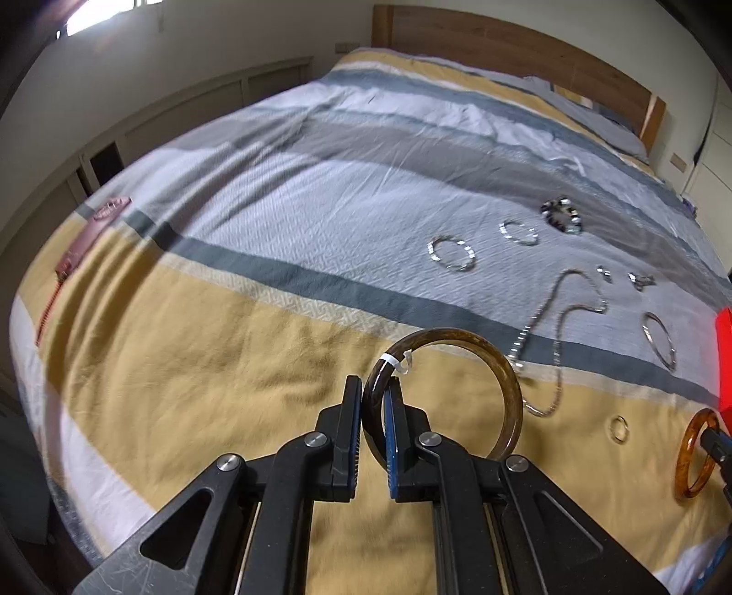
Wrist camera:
**From this vantage point, how far off is point 546,315? Answer in a sentence.**
The camera is 19.1 centimetres from point 546,315.

**How far from point 546,315 is point 369,469? Tell me briefly.**
About 17.0 centimetres.

**Figure out whether point 144,264 or point 236,414 is nearer the camera. Answer in a sentence.**
Point 236,414 is closer to the camera.

